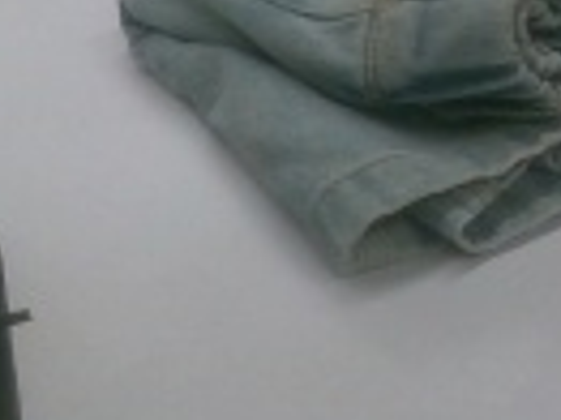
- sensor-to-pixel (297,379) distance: 22 centimetres.
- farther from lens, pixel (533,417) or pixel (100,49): Pixel (100,49).
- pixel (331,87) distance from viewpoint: 28 centimetres.
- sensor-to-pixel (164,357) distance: 23 centimetres.
